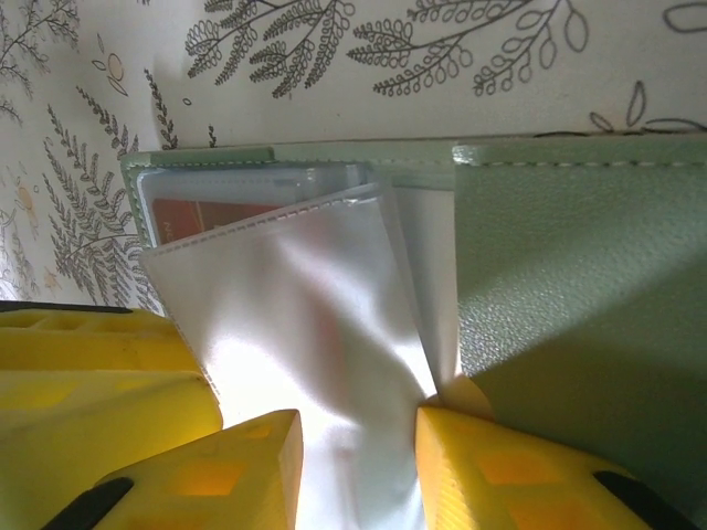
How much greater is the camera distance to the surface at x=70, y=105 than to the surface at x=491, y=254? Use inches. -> Along the optical axis, the surface at x=70, y=105 lies beyond the surface at x=491, y=254 by 3.0 in.
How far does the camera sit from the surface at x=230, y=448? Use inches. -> Looking through the camera, the surface at x=230, y=448 is about 2.9 in away.
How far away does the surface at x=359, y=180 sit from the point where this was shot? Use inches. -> The camera sees the surface at x=359, y=180 at a depth of 3.2 in.
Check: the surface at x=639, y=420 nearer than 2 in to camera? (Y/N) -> N
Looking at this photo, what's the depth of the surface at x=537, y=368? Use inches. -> Relative to the camera, the surface at x=537, y=368 sits at a depth of 2.9 in.
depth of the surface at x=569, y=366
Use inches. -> The estimated depth of the surface at x=569, y=366 from the camera is 2.7 in.
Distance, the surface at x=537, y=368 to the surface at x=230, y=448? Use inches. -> From the surface at x=537, y=368 to the surface at x=230, y=448 it is 2.1 in.
